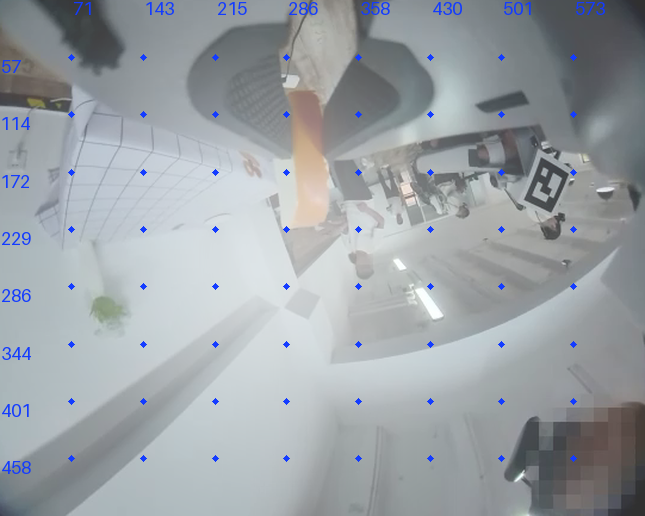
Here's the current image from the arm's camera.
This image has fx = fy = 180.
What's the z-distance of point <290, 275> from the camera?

Approx. 1.60 m.

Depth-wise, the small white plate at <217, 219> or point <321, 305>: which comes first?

The small white plate at <217, 219>.

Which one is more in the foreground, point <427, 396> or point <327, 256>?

Point <427, 396>.

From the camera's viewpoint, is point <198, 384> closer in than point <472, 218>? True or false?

True.

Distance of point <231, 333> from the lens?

Approx. 1.01 m.

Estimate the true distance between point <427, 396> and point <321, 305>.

Approx. 1.43 m.

